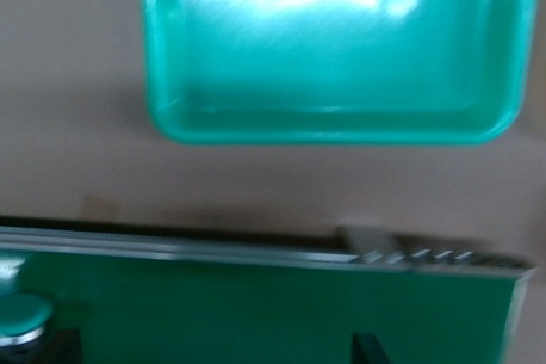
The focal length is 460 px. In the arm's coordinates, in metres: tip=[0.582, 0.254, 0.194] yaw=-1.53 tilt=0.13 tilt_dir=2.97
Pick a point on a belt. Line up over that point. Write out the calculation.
Belt: pixel (225, 340)
Spot straight below the gripper: (241, 191)
Offset right in the picture ~ -0.010 m
Offset up in the picture ~ -0.086 m
Picture right, in the arm's axes = (cos(yaw), sin(yaw)) = (cos(-1.53), sin(-1.53)) = (0.041, -0.999)
Picture up, in the arm's axes = (-sin(yaw), cos(yaw)) = (0.999, 0.041)
Move = offset right * picture right + offset up * picture up = -0.010 * (0.041, -0.999) + (-0.086) * (0.999, 0.041) = (-0.086, 0.006) m
New position = tip + move = (0.582, 0.254) + (-0.086, 0.006) = (0.496, 0.260) m
Length of the move = sqrt((-0.086)**2 + 0.006**2) = 0.086 m
Already lined up (within 0.02 m)? 0.086 >= 0.02, so no
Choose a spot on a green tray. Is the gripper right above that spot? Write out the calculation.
Green tray: pixel (343, 7)
Spot straight below the gripper: (241, 191)
Offset right in the picture ~ 0.073 m
Offset up in the picture ~ 0.133 m
Picture right, in the arm's axes = (cos(yaw), sin(yaw)) = (cos(-1.53), sin(-1.53)) = (0.041, -0.999)
Picture up, in the arm's axes = (-sin(yaw), cos(yaw)) = (0.999, 0.041)
Move = offset right * picture right + offset up * picture up = 0.073 * (0.041, -0.999) + 0.133 * (0.999, 0.041) = (0.136, -0.067) m
New position = tip + move = (0.582, 0.254) + (0.136, -0.067) = (0.718, 0.187) m
Length of the move = sqrt(0.136**2 + (-0.067)**2) = 0.152 m
Lined up (within 0.02 m)? 0.152 >= 0.02, so no
